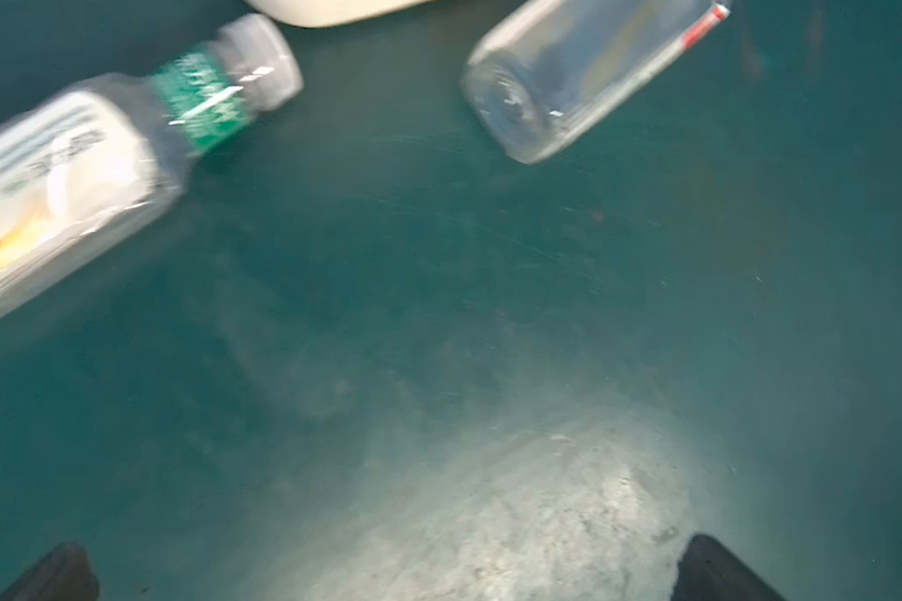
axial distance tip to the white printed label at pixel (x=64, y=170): 0.16 metres.
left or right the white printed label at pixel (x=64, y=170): Left.
